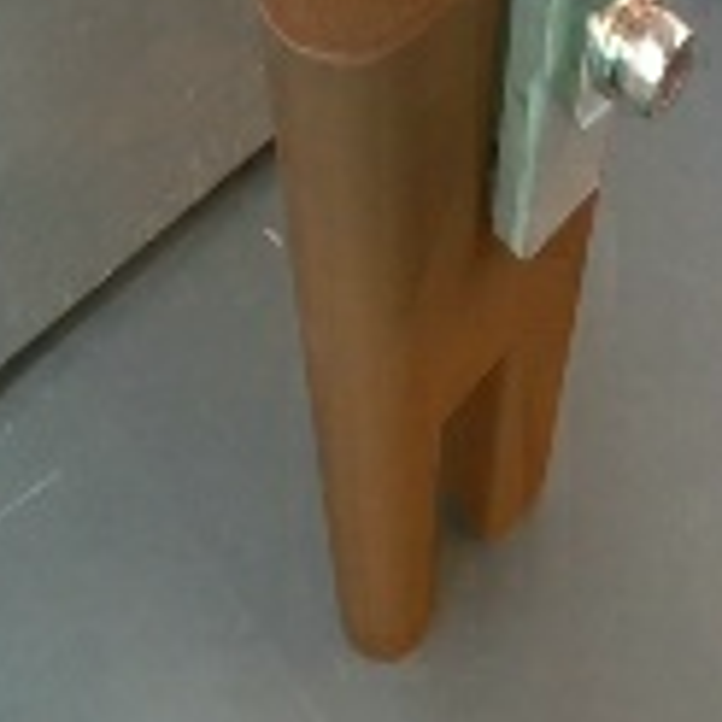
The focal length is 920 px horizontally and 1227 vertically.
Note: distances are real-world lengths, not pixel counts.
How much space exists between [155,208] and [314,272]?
149 millimetres

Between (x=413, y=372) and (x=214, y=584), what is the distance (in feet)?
0.327

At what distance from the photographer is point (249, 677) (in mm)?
231

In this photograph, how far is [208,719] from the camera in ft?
0.744

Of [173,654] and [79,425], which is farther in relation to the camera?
[79,425]

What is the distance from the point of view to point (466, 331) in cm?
17.2

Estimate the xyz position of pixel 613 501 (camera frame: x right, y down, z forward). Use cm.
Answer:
(6.8, 2.8, 24.4)

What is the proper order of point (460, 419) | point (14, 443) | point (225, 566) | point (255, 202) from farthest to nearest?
point (255, 202) > point (14, 443) > point (225, 566) > point (460, 419)

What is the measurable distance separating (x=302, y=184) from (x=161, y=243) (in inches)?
6.57

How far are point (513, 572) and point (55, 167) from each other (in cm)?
15.5

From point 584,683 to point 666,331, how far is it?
0.280 ft

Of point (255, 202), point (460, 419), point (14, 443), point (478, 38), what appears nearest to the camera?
point (478, 38)

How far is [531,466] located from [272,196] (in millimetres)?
114

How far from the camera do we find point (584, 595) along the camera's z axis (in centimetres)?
23.3

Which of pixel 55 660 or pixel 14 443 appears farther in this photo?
pixel 14 443

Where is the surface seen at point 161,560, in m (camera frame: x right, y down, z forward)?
(-0.052, 0.039, 0.246)

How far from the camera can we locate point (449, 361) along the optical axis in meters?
0.173

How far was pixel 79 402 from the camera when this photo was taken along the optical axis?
0.881 feet

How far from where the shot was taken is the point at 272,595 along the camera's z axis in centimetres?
23.9

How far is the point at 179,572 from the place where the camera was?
244 mm

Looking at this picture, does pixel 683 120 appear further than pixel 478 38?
Yes

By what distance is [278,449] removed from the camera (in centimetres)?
25.7

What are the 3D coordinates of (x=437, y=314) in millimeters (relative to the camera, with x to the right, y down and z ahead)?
(13, -6, 160)
